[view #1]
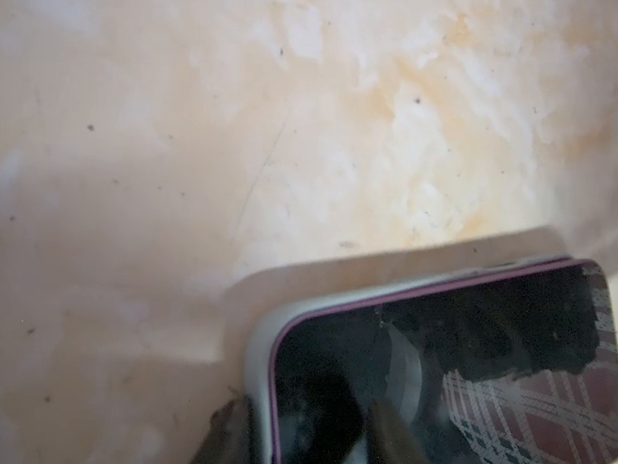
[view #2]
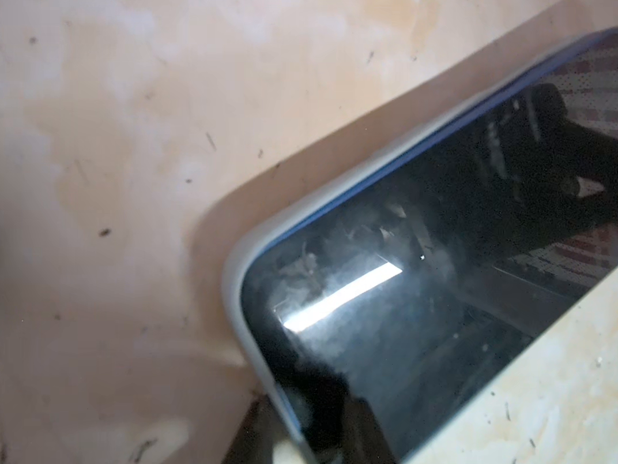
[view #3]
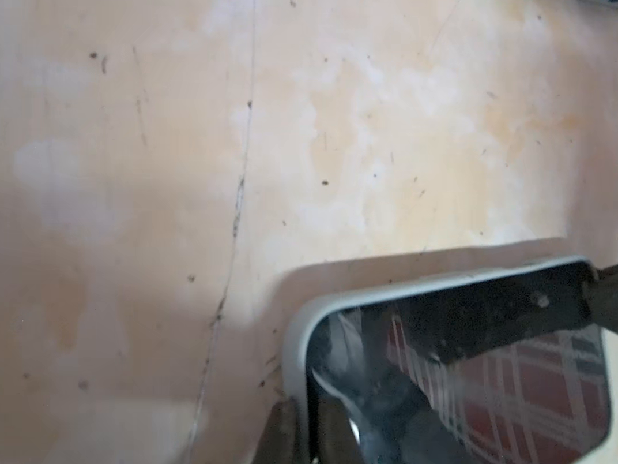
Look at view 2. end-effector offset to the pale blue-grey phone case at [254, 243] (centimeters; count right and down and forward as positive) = (-1.1, -4.2, 1.1)
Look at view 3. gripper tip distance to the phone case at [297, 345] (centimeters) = 1.7
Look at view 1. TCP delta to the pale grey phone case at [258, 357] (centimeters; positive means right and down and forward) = (-1.1, -1.3, 0.8)
